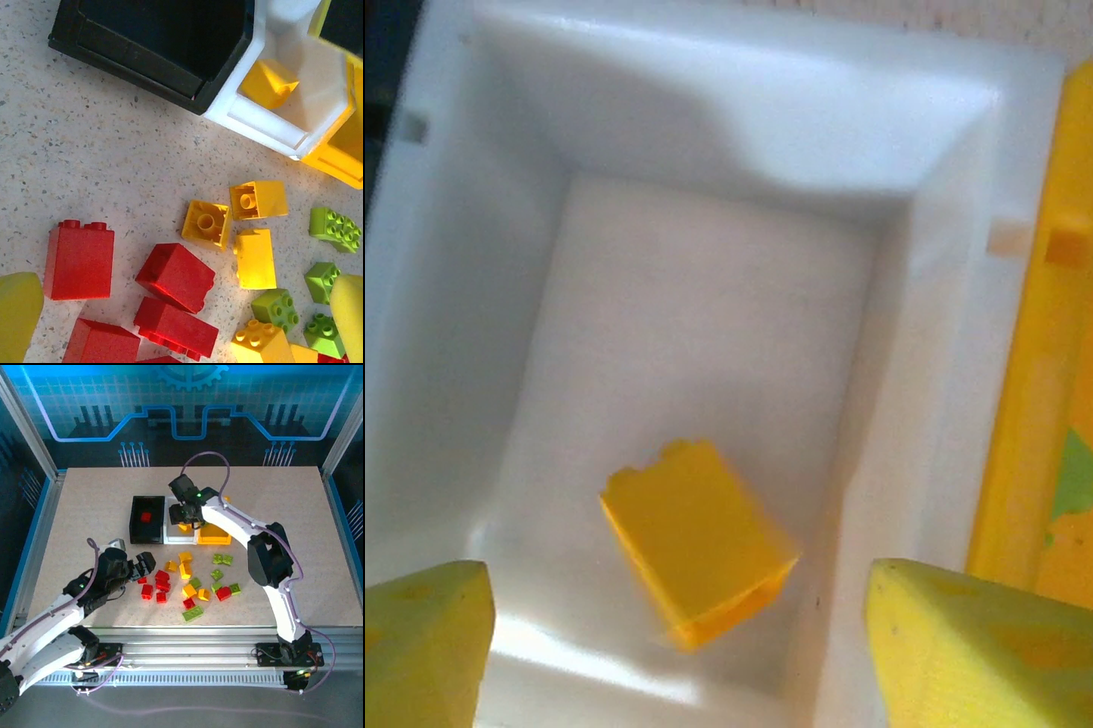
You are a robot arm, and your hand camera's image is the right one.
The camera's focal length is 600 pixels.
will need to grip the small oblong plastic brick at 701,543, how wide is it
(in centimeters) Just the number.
3.4
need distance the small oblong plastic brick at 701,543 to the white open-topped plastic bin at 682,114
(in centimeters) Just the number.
10.2
